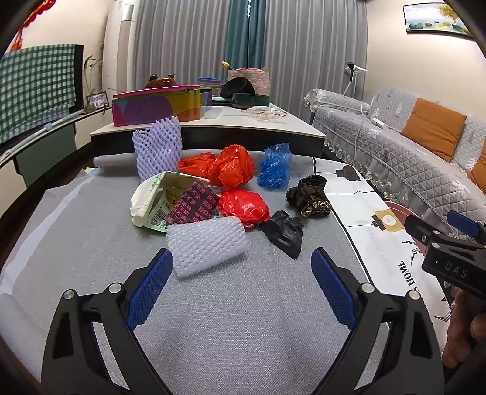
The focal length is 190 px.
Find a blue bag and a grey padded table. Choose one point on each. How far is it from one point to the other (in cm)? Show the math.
Blue bag: at (275, 166), depth ≈ 33.7 cm
Grey padded table: at (91, 237), depth ≈ 20.6 cm
Gap across the image ≈ 30.8 cm
Depth gap = 33.7 − 20.6 = 13.1 cm
Distance = √(gap across the image² + depth gap²) = √(30.8² + 13.1²) = 33.5 cm
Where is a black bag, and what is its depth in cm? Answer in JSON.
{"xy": [285, 232], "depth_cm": 23.4}
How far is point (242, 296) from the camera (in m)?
0.175
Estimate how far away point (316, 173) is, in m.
0.393
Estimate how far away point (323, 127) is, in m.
1.379
